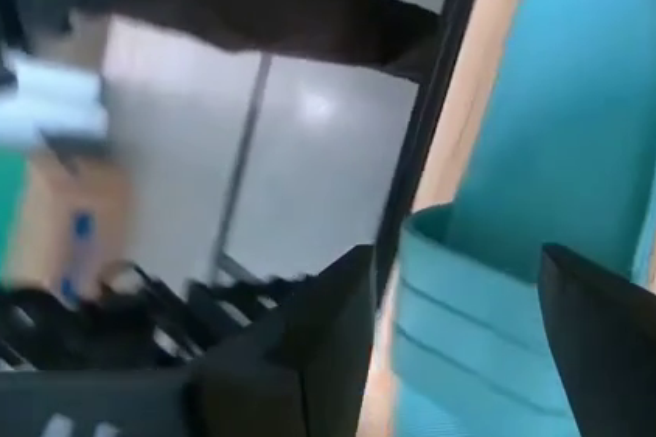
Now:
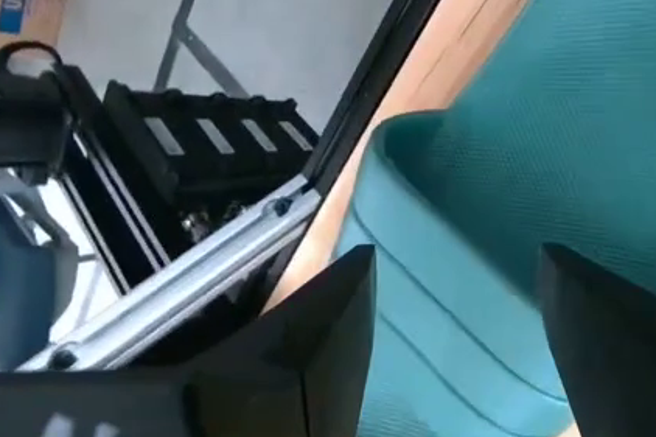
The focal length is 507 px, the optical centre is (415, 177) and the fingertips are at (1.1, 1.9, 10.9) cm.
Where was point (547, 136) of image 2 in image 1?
[521, 192]
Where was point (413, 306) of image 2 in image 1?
[452, 330]
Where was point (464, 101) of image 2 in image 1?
[462, 186]
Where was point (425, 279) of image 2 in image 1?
[459, 305]
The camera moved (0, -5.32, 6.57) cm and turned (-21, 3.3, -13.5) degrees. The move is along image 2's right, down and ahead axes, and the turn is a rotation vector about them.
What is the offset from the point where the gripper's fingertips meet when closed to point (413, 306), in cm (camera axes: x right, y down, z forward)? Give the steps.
In image 1: (452, 330)
Lens distortion: small
Corrected for the turn = (452, 330) rotated by (21, -3.3, 13.5) degrees = (408, 142)
Parallax in y = 142 - 306 = -164 px
Pixels from centre = 142 - 177 = -35 px
Depth = (focal length · move down - pixels from centre · move ahead) / parallax = (507 · (-5.32) - (-35) · 6.57) / (-164) = (-2697.24 - (-229.95)) / (-164) = -2467.29 / (-164) = 15.0 cm
Right of the camera = (x - centre x) · depth / focal length = (413 - 415) · 15.0 / 507 = -0.1 cm
Down from the camera = (y - centre y) · depth / focal length = (306 - 177) · 15.0 / 507 = 3.8 cm
From the fingertips = (right, down, depth) - fingertips = (-0.1, 3.8, 15.0) - (1.1, 1.9, 10.9) = (-1.2, 1.9, 4.1) cm
Would closing now pinch that exact spot? no
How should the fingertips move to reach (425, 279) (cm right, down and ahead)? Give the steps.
In image 1: (459, 305)
Lens distortion: small
Corrected for the turn = (459, 305) rotated by (21, -3.3, 13.5) degrees = (420, 121)
Parallax in y = 121 - 279 = -158 px
Pixels from centre = 121 - 177 = -56 px
Depth = (focal length · move down - pixels from centre · move ahead) / parallax = (507 · (-5.32) - (-56) · 6.57) / (-158) = (-2697.24 - (-367.92)) / (-158) = -2329.32 / (-158) = 14.7 cm
Right of the camera = (x - centre x) · depth / focal length = (425 - 415) · 14.7 / 507 = 0.3 cm
Down from the camera = (y - centre y) · depth / focal length = (279 - 177) · 14.7 / 507 = 3.0 cm
From the fingertips = (right, down, depth) - fingertips = (0.3, 3.0, 14.7) - (1.1, 1.9, 10.9) = (-0.8, 1.1, 3.8) cm
Would closing now pinch that exact spot? no
